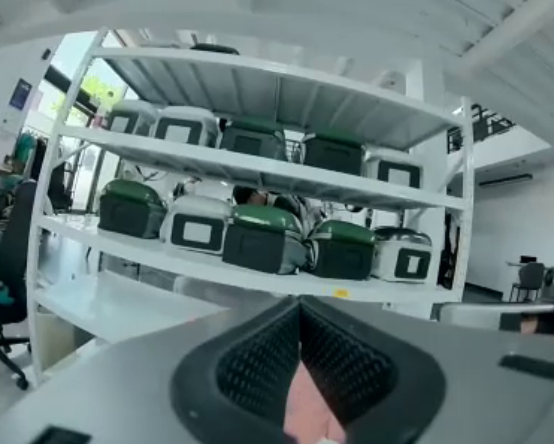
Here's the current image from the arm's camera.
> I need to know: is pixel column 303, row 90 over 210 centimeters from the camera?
No
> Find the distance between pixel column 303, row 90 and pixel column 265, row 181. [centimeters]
53.7
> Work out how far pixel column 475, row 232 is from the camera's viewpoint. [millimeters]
3732
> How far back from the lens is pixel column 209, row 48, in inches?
37.8
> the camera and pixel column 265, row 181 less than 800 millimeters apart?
No
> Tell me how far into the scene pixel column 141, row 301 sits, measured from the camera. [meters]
1.178
